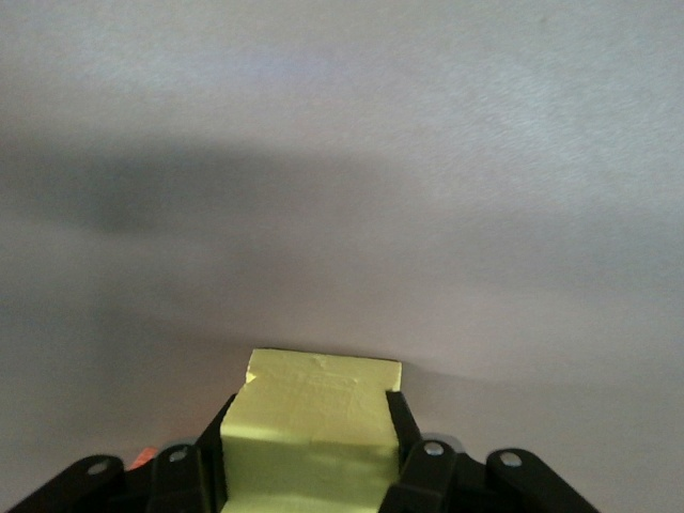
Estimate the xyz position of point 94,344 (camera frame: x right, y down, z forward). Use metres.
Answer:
(-0.111, 0.038, 0.182)

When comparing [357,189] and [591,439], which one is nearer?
[357,189]

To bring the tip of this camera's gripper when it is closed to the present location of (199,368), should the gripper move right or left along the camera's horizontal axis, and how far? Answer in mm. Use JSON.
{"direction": "left", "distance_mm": 53}

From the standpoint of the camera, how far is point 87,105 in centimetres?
15.7

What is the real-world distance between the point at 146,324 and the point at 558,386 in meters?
0.179

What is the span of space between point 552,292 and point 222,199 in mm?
137

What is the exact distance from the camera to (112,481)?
0.102 meters

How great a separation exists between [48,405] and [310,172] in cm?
16.4

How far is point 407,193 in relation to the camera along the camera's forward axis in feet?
0.521

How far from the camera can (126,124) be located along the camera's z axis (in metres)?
0.158

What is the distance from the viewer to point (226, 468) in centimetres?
12.3

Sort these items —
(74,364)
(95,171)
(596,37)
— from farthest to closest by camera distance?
(74,364), (95,171), (596,37)

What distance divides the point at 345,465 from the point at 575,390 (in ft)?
0.371

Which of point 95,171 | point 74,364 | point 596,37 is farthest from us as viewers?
point 74,364

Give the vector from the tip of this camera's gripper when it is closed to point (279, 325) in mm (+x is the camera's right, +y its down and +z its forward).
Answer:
(-17, -31, 11)

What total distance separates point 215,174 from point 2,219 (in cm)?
9.3

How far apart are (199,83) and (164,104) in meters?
0.016

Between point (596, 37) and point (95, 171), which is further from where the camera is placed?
point (95, 171)

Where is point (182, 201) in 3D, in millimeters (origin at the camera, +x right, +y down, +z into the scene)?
(-64, -23, 164)

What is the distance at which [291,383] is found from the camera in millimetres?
149

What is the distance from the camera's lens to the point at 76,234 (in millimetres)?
170

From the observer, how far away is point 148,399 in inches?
7.37

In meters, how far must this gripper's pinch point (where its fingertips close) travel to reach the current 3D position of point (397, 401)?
0.036

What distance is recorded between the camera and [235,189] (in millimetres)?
162

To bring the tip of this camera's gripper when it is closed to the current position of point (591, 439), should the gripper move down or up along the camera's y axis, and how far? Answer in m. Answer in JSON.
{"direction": "down", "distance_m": 0.021}

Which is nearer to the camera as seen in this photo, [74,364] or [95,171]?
[95,171]

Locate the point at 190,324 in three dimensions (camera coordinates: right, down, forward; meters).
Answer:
(-0.066, 0.028, 0.177)
